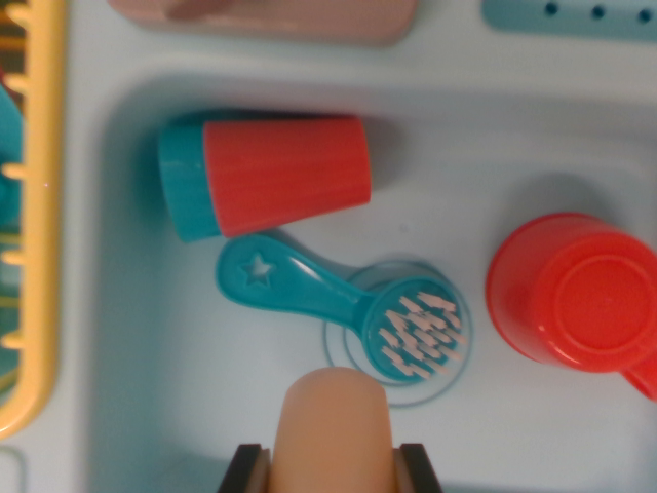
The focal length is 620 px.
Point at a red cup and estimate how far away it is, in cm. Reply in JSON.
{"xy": [571, 282], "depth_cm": 20.1}
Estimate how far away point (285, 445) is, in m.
0.15
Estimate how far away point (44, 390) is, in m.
0.19
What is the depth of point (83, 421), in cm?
19.5
